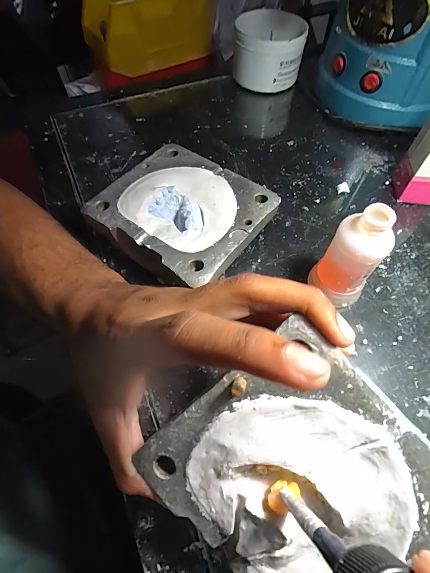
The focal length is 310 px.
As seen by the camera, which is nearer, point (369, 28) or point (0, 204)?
point (0, 204)

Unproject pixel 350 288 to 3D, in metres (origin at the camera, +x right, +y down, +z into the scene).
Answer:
(0.105, 0.001, 0.242)

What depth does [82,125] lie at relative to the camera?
0.384 metres

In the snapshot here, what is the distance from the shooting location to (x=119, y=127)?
1.276 feet

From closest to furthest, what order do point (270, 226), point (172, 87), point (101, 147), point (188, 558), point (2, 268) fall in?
point (188, 558), point (2, 268), point (270, 226), point (101, 147), point (172, 87)

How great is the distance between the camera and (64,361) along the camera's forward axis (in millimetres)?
1067

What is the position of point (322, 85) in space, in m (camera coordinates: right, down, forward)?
(0.135, -0.254, 0.392)

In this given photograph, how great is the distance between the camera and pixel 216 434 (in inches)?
5.81

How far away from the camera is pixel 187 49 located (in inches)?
18.53

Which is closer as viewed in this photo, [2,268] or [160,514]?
[160,514]

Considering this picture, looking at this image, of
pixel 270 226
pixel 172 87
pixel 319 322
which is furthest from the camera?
pixel 172 87

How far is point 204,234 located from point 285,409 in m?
0.151

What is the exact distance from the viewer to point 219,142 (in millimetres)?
376

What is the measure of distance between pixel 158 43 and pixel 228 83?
11.1 centimetres

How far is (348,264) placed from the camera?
219mm

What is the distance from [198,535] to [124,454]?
0.249 feet

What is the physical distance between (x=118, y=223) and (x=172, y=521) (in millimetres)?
210

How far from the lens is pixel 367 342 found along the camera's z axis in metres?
0.246

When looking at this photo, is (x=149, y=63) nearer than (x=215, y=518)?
No

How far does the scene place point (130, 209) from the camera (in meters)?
0.257

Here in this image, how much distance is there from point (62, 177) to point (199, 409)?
30.9 centimetres

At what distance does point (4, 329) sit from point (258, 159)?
3.542 feet

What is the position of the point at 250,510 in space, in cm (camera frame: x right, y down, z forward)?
(1.6, 10.2, 14.2)
